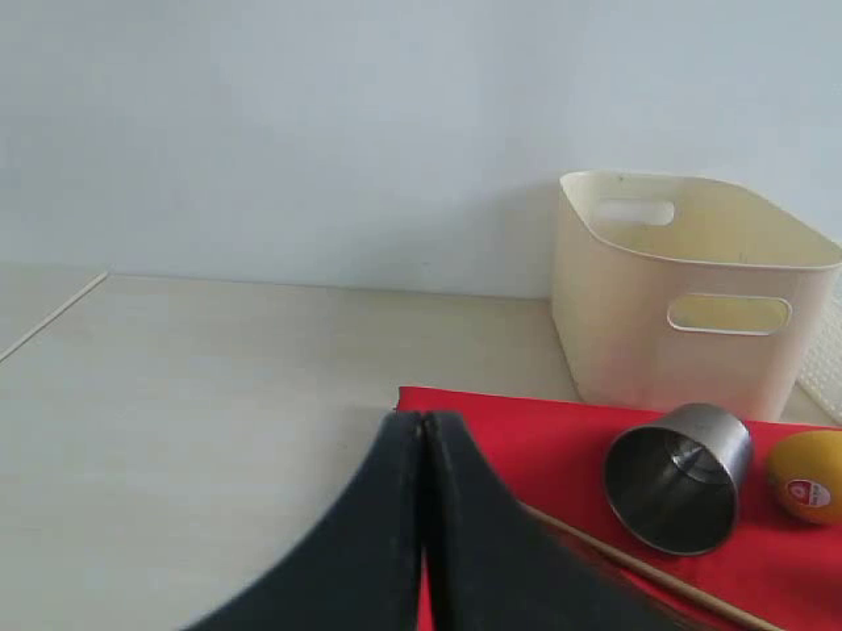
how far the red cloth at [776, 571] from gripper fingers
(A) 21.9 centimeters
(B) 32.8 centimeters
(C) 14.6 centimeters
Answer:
(B)
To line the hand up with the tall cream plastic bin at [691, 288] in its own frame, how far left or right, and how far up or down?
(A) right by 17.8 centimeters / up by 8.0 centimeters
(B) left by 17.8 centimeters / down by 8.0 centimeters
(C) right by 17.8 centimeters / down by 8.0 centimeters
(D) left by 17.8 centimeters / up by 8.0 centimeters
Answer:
(C)
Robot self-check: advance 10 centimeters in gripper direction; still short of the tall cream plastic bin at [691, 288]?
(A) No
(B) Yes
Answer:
(B)
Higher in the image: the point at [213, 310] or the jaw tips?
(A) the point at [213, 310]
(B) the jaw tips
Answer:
(A)
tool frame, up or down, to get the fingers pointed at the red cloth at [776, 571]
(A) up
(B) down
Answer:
(B)
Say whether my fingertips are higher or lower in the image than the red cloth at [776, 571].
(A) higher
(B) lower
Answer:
(A)
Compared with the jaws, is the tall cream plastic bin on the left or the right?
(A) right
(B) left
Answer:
(A)
